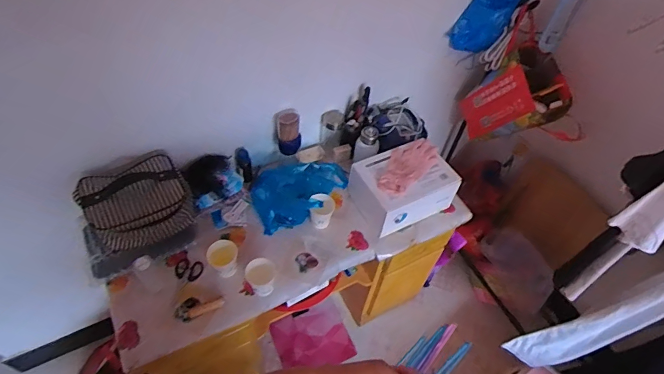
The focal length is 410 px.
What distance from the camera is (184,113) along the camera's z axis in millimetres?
941

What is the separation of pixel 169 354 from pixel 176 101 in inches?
22.14

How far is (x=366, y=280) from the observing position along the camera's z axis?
4.203 ft

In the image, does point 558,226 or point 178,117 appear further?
point 558,226

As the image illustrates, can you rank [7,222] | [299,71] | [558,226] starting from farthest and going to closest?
[558,226] → [299,71] → [7,222]

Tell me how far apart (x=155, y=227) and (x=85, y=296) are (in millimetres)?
520

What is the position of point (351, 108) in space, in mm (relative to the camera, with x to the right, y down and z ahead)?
(57, -232, 1192)

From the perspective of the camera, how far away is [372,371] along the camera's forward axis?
50.0 cm

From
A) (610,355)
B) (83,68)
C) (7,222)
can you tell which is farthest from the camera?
(610,355)

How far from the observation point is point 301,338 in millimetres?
1545

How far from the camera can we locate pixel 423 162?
3.677ft

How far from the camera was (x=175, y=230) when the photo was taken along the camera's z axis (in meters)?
1.00

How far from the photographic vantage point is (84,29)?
0.55m

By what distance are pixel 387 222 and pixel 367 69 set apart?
1.702ft

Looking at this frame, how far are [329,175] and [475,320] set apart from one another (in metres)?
0.97

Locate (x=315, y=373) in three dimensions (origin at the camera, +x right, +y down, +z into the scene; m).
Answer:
(-0.020, 0.226, 0.492)

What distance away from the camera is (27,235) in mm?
944

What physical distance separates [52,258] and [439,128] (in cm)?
133.4

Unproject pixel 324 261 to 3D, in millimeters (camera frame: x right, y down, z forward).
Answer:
(-20, 192, 1045)

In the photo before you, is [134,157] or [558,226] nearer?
[134,157]

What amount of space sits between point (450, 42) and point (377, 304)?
940 mm

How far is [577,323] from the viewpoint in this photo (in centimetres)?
106.5

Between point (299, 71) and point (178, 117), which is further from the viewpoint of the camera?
point (299, 71)
